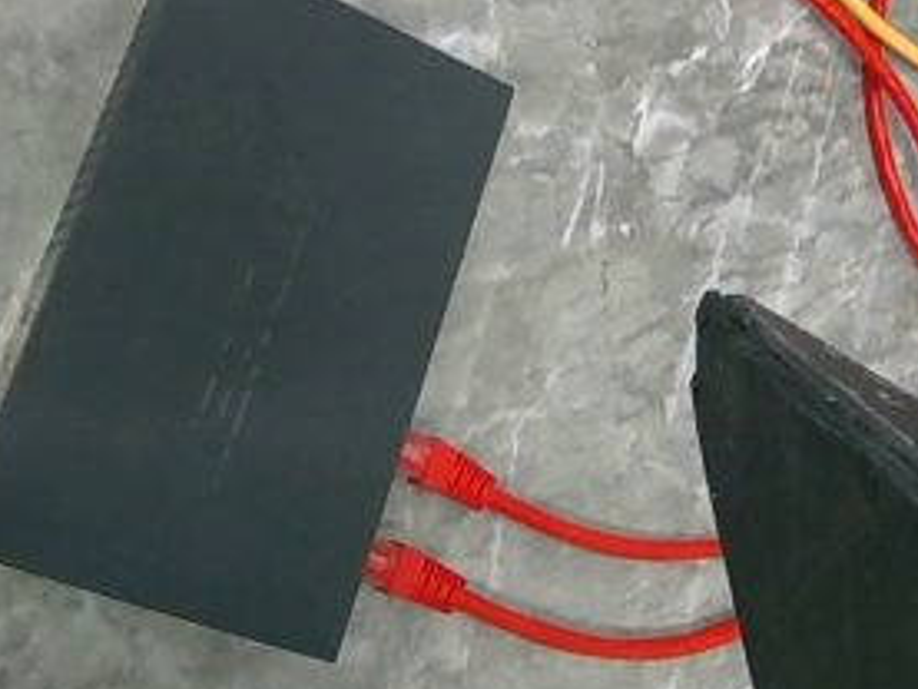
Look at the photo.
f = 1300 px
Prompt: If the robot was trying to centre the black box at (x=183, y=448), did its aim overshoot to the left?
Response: No.

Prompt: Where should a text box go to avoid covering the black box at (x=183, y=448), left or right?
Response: Right.

